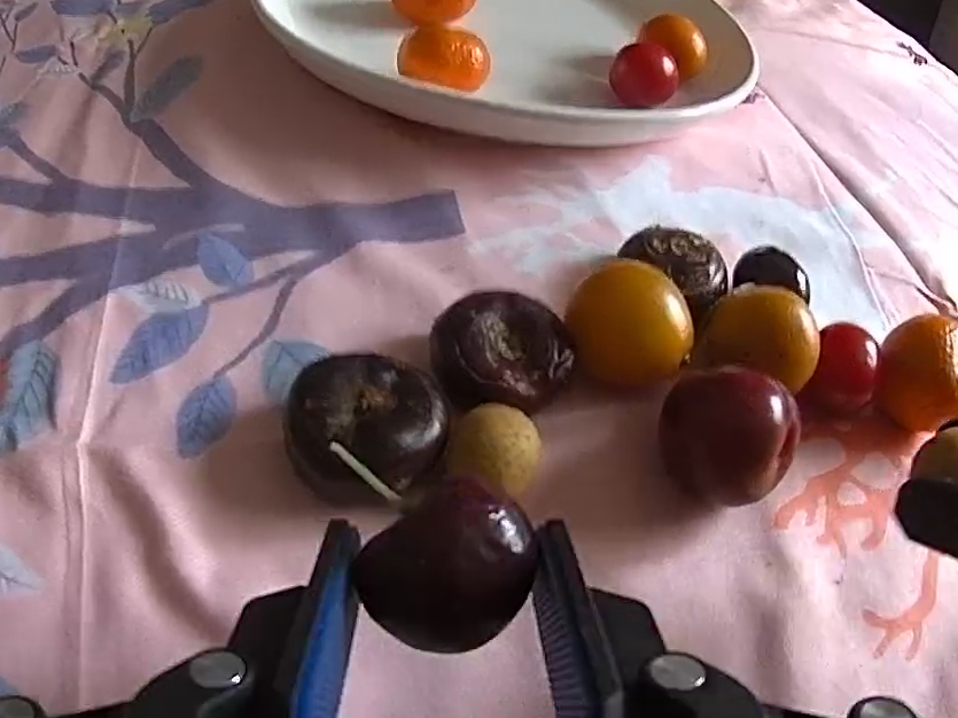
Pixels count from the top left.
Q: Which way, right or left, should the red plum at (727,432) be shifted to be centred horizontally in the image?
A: left
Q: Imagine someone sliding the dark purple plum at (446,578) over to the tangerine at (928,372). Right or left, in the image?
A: right
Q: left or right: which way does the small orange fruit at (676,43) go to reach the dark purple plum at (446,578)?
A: left
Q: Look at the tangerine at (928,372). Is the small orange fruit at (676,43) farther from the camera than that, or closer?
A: farther
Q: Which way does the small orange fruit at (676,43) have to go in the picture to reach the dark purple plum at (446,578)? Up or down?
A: down
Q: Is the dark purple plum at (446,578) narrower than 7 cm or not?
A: yes
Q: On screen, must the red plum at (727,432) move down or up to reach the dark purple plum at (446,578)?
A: down
